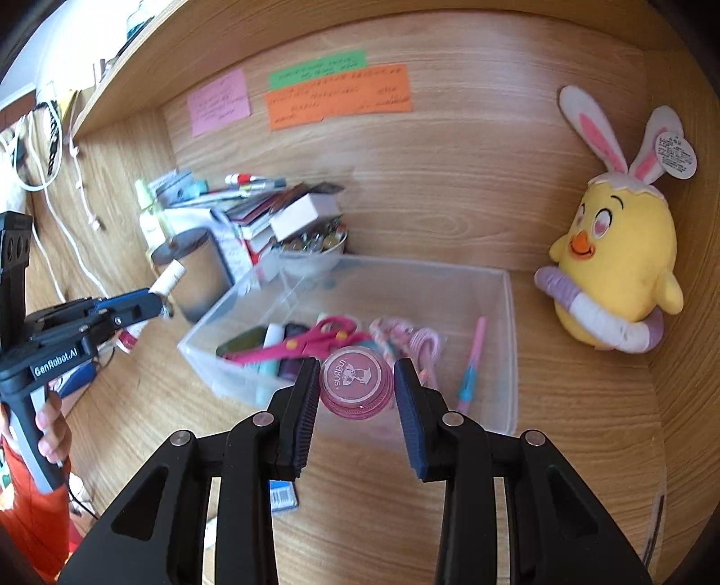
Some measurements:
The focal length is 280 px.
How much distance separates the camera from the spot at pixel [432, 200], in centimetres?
In this image, the depth of the spot at pixel [432, 200] is roughly 33.5 centimetres.
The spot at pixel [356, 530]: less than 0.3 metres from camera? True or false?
true
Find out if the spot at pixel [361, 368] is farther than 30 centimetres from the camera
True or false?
false
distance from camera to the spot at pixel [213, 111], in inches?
Measured from the camera, the spot at pixel [213, 111] is 13.6 inches away.
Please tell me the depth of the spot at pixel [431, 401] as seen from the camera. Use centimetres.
The spot at pixel [431, 401] sits 8.9 centimetres from the camera.
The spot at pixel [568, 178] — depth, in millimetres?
The range from the camera to the spot at pixel [568, 178] is 238 millimetres.
